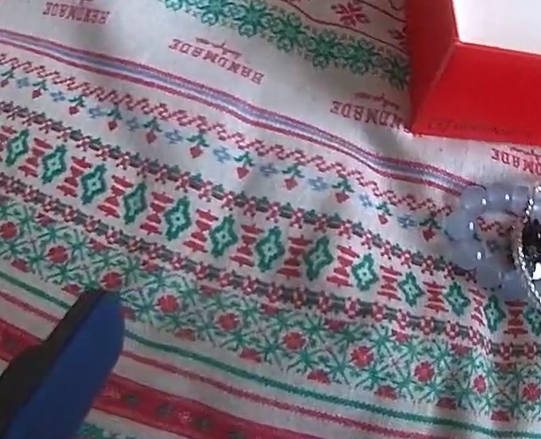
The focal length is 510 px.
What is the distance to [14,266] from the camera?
16.7 centimetres

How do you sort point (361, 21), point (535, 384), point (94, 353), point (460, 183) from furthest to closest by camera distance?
point (361, 21) > point (460, 183) > point (535, 384) > point (94, 353)

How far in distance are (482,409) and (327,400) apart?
0.172 ft

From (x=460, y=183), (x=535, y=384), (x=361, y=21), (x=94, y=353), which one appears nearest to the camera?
(x=94, y=353)

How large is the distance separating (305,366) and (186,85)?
112mm

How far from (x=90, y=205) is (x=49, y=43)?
0.08 metres

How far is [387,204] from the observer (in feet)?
0.63

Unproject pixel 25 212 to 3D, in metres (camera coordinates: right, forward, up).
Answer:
(-0.091, 0.174, 0.000)

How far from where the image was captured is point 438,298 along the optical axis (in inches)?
6.82

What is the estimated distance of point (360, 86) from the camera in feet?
0.66

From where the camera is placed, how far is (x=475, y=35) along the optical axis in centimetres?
16.7

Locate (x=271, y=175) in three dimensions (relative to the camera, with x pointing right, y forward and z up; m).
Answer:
(0.000, 0.186, 0.016)

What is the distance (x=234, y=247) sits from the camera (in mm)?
180

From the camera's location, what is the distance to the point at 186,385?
6.07 inches

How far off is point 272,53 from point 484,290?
12.7cm

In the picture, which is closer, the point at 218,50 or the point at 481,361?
the point at 481,361

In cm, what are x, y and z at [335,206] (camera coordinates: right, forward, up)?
(2.3, 18.2, 0.5)

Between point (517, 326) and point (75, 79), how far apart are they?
7.83 inches

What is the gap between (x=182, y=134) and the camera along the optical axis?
0.19 metres

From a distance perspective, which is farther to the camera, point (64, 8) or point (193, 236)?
point (64, 8)

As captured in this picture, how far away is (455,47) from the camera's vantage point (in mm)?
143

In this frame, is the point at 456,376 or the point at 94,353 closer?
the point at 94,353
